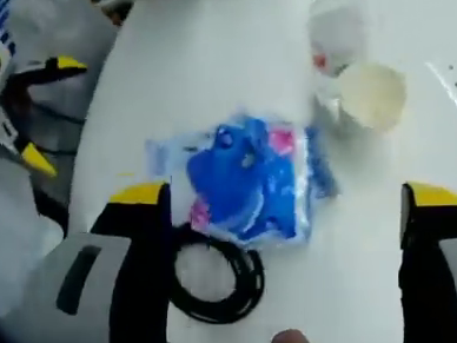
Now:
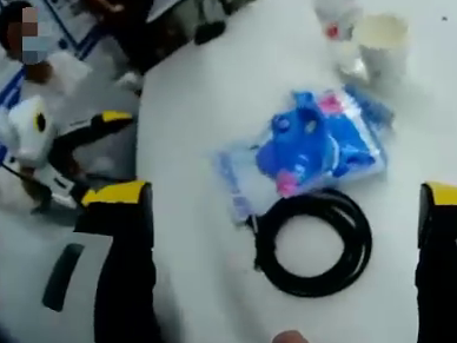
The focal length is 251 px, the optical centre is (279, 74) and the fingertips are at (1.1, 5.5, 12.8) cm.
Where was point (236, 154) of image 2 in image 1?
[171, 150]
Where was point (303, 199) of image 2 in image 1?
[208, 238]
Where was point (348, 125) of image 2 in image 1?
[288, 175]
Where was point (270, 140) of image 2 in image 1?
[207, 150]
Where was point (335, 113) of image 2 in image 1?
[281, 155]
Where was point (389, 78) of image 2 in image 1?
[358, 140]
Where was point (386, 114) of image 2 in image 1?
[331, 189]
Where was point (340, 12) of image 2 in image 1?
[333, 48]
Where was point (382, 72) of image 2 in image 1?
[352, 135]
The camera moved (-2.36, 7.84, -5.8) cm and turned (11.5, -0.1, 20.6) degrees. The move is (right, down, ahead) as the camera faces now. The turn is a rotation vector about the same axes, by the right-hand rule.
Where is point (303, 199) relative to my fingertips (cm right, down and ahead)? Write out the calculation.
Same point in image 1: (208, 238)
Lens distortion: too large to triangulate
Depth by eye ~ 22.3 cm
Right of the camera ~ 2.4 cm
Down from the camera ~ 12.3 cm
Offset = (right, down, depth) - fingertips = (2.4, 12.3, 22.3) - (1.1, 5.5, 12.8) = (1.3, 6.8, 9.5) cm
Between the fingers? no
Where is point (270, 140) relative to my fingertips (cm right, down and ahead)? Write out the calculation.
Same point in image 1: (207, 150)
Lens distortion: small
With the camera's turn undone = (207, 150) rotated by (-11.5, 0.1, -20.6) degrees = (244, 232)
Shift in y = 232 - 140 = 92 px
Pixels from centre = 232 - 74 = 158 px
Depth = (focal length * move down - pixels from centre * move ahead) / shift = (251 * 7.84 - 158 * (-5.8)) / 92 = (1967.84 - (-916.4)) / 92 = 2884.24 / 92 = 31.4 cm
Right of the camera ~ -1.1 cm
Down from the camera ~ 8.5 cm
Offset = (right, down, depth) - fingertips = (-1.1, 8.5, 31.4) - (1.1, 5.5, 12.8) = (-2.2, 3.0, 18.6) cm
Between the fingers? no
